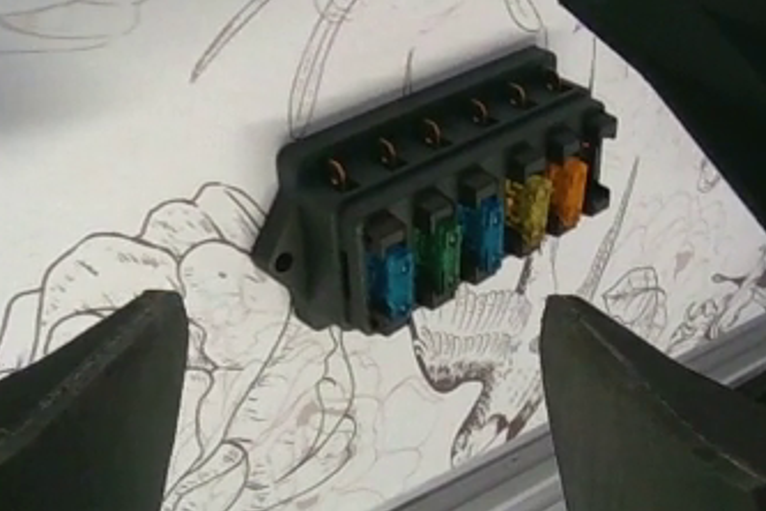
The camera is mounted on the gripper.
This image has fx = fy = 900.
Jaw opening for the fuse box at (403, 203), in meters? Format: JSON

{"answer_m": 0.051}

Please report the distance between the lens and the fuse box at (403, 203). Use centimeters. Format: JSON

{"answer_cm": 21.3}

